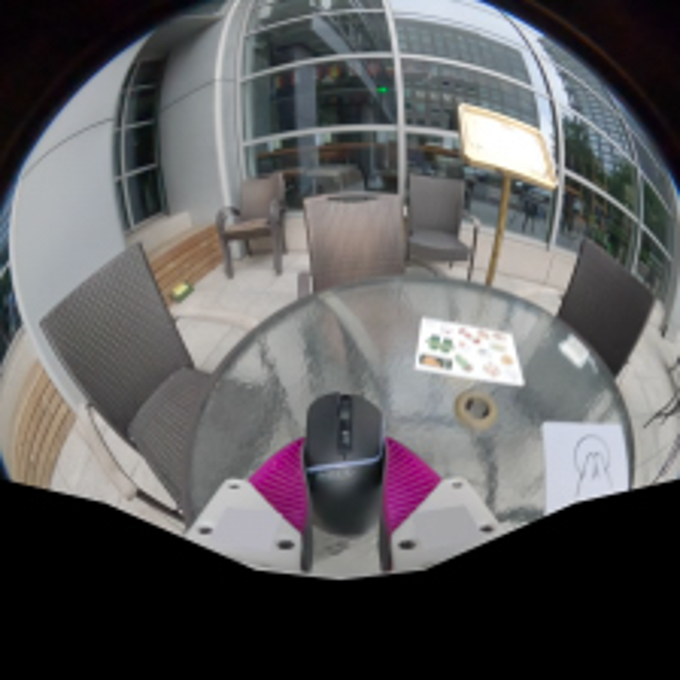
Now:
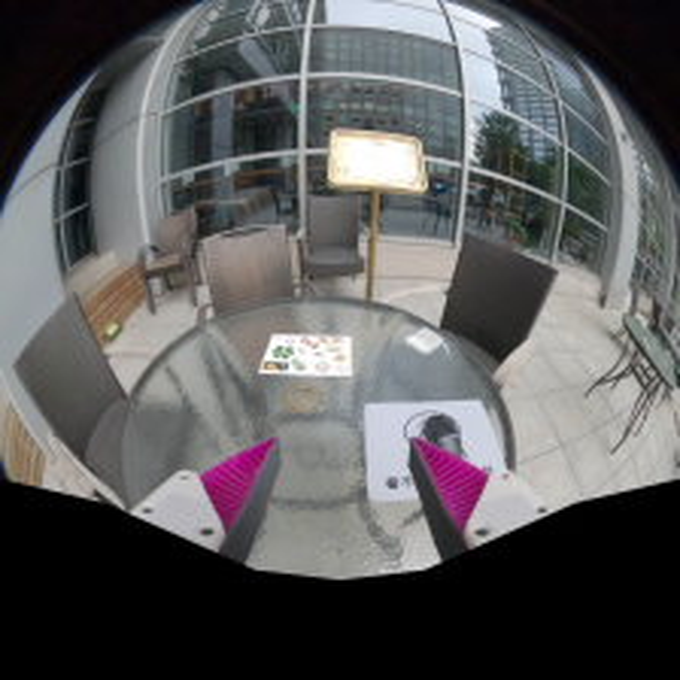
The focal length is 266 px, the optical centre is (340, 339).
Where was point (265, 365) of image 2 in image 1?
[421, 359]
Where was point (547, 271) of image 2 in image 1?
[649, 295]
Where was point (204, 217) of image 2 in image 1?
[293, 184]
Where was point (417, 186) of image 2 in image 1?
[547, 179]
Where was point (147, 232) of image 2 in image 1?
[228, 194]
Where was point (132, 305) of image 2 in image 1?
[206, 266]
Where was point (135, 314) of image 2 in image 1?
[208, 276]
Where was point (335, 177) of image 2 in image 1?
[471, 153]
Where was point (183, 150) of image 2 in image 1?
[266, 117]
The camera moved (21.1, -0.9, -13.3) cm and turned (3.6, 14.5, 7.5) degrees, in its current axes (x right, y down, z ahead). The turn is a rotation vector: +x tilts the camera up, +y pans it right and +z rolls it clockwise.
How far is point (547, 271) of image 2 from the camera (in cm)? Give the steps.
Match in image 1: (649, 295)
Lens distortion: too large to triangulate
Depth ≈ 86.1 cm
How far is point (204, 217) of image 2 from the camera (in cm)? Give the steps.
Match in image 1: (293, 184)
Lens distortion: too large to triangulate
Depth ≈ 272.7 cm
